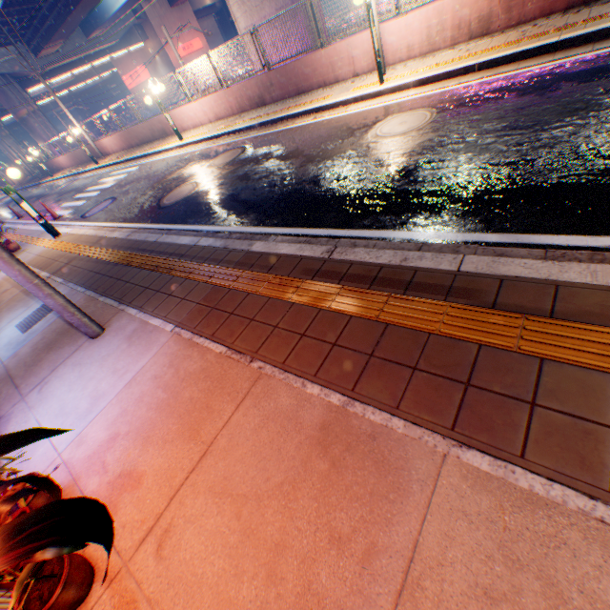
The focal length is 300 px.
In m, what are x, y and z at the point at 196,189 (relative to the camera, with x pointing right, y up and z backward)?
(-2.97, 3.18, -8.37)

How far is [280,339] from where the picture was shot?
2.87m

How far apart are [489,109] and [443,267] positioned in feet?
14.1

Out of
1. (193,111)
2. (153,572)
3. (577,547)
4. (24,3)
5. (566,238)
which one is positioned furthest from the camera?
(24,3)

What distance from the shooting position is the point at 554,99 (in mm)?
4609

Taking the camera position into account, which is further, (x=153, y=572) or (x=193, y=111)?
(x=193, y=111)

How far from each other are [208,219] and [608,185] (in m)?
6.10

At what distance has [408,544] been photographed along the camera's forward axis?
1538mm

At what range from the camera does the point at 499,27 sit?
7.28 m

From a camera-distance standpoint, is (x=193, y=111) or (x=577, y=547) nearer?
(x=577, y=547)

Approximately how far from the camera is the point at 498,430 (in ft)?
5.70

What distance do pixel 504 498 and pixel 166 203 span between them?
9.30 meters

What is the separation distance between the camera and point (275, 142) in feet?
28.8

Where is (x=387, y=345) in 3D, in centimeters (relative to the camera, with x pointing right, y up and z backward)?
(65, -32, -240)

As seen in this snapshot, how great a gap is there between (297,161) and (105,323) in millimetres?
5108

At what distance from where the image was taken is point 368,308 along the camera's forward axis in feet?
8.97

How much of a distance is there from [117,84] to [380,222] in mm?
86110

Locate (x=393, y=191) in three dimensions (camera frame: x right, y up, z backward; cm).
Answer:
(129, 166, -446)

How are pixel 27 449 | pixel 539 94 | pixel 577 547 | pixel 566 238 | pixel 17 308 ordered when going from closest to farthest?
pixel 577 547 < pixel 566 238 < pixel 27 449 < pixel 539 94 < pixel 17 308

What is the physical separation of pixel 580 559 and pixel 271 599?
4.76 feet

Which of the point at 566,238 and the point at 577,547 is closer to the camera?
the point at 577,547

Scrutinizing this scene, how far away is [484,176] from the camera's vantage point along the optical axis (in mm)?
3875

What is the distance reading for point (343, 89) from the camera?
31.0ft
